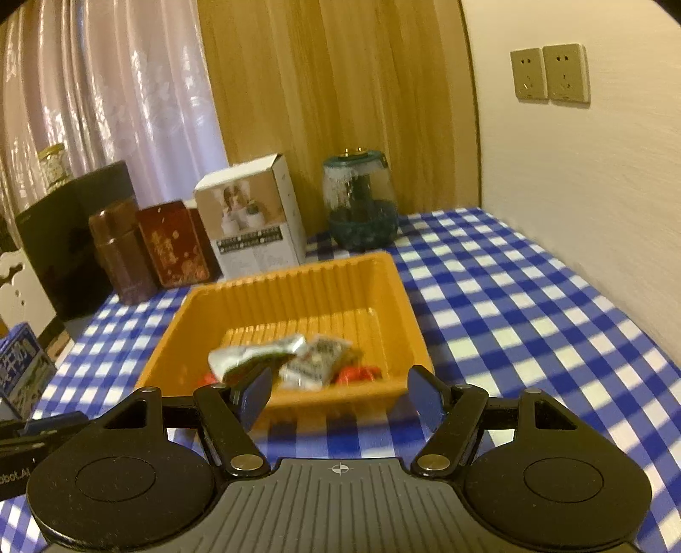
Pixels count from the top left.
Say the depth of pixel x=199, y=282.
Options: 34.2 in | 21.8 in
21.8 in
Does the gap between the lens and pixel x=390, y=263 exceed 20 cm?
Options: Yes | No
Yes
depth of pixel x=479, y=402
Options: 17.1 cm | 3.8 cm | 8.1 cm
8.1 cm
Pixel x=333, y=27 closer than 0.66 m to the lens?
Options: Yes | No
Yes
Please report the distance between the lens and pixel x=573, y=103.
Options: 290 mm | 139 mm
290 mm
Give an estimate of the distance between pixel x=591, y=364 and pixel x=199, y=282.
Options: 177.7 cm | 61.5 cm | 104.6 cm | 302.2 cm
61.5 cm
